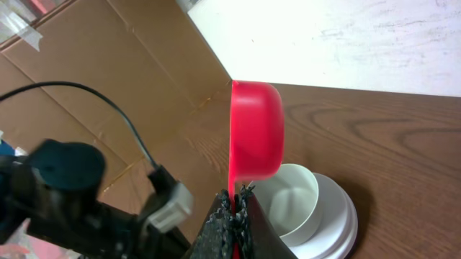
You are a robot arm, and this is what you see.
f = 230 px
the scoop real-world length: 4cm.
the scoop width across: 2cm.
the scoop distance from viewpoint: 9cm.
